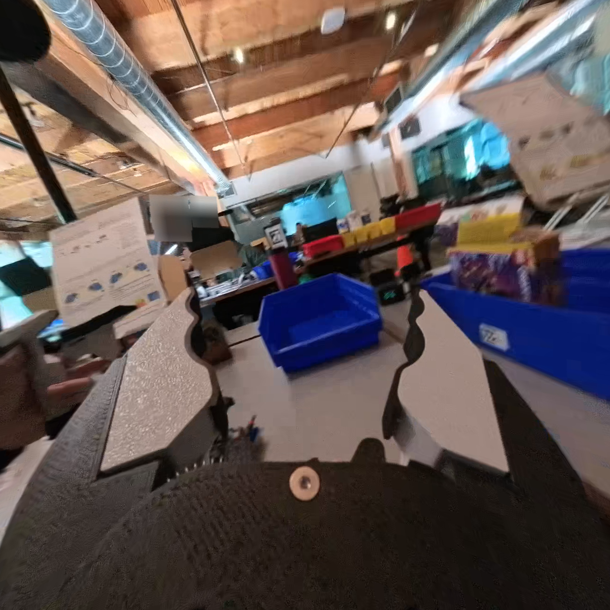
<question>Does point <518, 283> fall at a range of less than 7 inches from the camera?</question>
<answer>No</answer>
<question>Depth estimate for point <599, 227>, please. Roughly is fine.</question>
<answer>31 inches</answer>
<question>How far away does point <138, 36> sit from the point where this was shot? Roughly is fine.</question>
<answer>102 inches</answer>
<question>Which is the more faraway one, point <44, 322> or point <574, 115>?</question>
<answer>Point <574, 115></answer>
